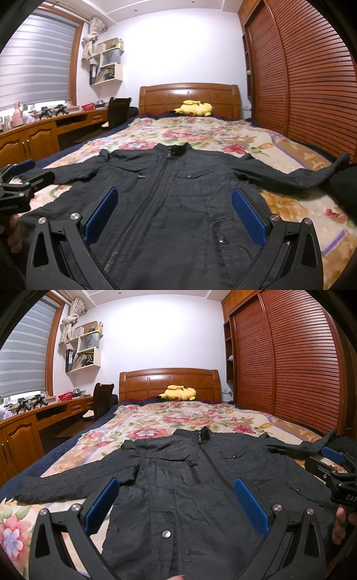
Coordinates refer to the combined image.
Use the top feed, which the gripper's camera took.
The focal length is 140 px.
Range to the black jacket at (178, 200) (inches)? ~11.8 inches.
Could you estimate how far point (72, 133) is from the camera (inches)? ~50.6 inches.
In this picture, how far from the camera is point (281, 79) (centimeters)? ~75.7 centimeters.
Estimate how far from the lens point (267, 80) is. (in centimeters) ~103.8 centimeters.
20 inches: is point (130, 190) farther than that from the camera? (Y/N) N.
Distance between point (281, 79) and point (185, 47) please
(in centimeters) ~154.6 centimeters.
